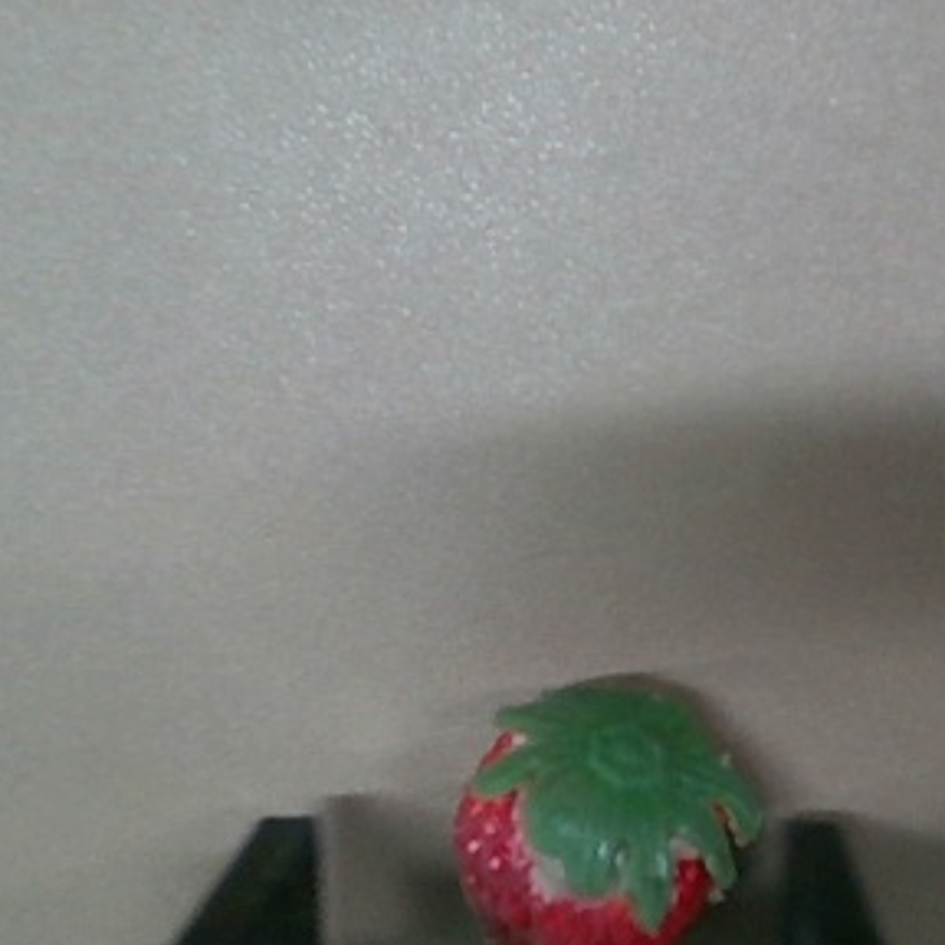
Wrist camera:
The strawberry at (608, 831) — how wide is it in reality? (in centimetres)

3.3 centimeters

